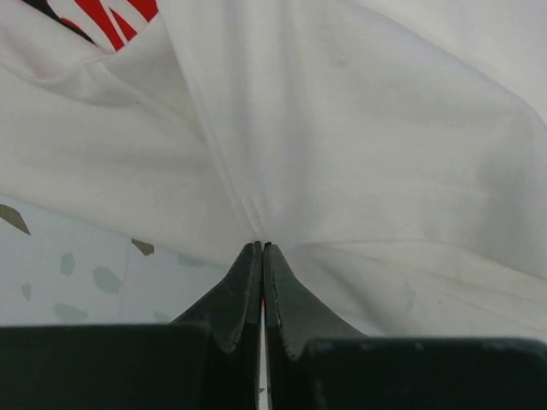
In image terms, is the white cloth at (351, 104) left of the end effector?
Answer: no
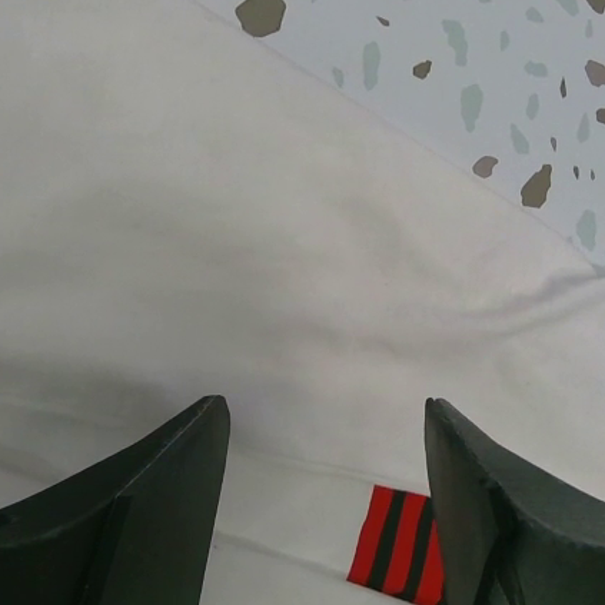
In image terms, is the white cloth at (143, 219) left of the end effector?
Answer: yes
